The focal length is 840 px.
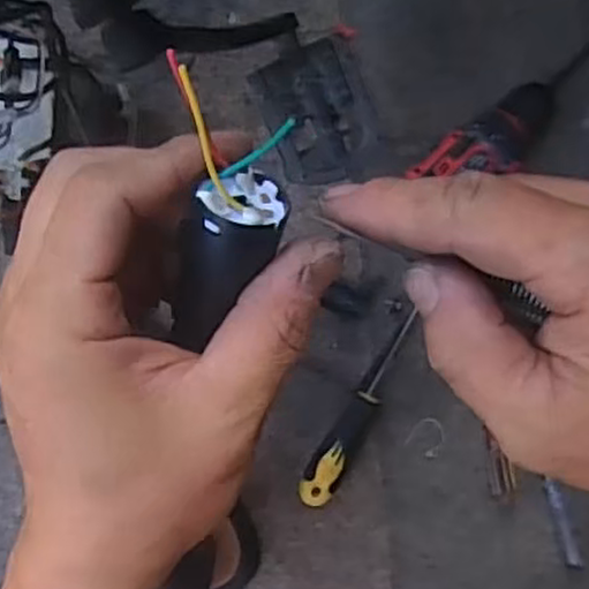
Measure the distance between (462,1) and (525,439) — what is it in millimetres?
562

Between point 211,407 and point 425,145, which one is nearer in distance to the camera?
point 211,407

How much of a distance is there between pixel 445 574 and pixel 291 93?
0.424 m

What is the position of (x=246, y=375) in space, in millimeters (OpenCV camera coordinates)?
(-13, 21, 219)

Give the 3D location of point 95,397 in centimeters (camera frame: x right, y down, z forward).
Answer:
(-5.0, 2.6, 20.9)

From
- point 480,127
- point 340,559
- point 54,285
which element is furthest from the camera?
point 340,559

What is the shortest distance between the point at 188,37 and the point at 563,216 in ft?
1.307

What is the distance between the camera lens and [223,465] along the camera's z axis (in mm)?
218

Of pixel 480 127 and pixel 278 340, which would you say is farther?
pixel 480 127

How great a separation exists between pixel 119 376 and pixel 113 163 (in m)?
0.054

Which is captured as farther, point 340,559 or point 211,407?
point 340,559

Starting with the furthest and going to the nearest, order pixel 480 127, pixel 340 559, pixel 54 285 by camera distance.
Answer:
pixel 340 559, pixel 480 127, pixel 54 285

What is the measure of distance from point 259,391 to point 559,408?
7.8 centimetres

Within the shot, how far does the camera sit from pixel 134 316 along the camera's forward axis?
262 mm

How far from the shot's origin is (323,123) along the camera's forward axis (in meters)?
0.581

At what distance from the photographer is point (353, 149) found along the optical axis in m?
0.591

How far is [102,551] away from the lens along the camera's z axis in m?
0.220

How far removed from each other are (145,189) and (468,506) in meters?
0.573

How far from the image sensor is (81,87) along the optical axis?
0.546 metres

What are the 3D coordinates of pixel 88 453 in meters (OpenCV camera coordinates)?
(-0.053, 0.041, 0.212)

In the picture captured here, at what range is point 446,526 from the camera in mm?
709

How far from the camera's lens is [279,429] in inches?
29.62

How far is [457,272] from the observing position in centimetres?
22.5
